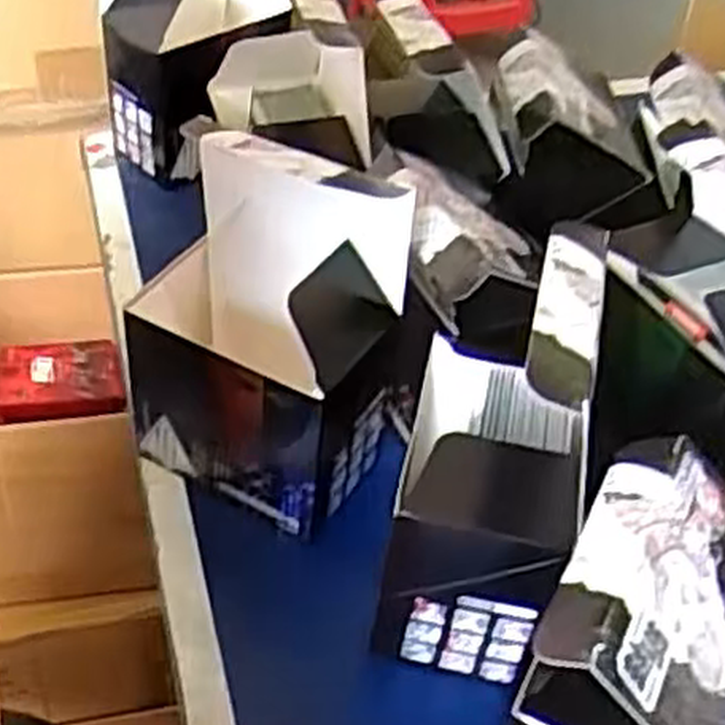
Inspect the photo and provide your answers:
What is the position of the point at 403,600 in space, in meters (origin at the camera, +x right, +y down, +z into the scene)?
(0.016, 0.095, 0.413)

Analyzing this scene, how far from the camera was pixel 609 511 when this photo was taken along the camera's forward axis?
0.351m

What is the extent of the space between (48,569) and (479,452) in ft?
1.818

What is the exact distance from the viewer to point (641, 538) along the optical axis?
0.335 m

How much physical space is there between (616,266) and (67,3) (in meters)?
0.476

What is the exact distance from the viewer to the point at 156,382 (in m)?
0.472

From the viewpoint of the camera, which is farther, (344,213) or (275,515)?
(275,515)

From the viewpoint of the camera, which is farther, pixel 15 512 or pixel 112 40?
pixel 15 512

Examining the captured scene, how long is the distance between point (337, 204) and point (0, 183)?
1.687 ft

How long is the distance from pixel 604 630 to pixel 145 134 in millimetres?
497

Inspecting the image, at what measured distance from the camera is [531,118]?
0.592 meters

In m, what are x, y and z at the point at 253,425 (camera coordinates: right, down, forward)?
(-0.048, 0.028, 0.454)

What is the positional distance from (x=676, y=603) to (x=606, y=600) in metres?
0.026

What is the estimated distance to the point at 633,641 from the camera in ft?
1.017

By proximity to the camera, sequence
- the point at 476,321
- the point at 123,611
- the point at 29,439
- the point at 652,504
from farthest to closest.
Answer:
the point at 123,611 > the point at 29,439 > the point at 476,321 > the point at 652,504

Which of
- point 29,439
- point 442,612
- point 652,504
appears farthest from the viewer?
point 29,439

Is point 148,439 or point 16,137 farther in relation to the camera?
point 16,137

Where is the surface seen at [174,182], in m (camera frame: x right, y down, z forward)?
(-0.127, -0.121, 0.699)

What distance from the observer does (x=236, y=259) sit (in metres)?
0.484

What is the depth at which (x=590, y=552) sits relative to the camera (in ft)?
1.108

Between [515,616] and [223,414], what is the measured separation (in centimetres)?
15.3

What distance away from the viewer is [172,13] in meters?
0.683

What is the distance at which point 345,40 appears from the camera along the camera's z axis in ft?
1.767
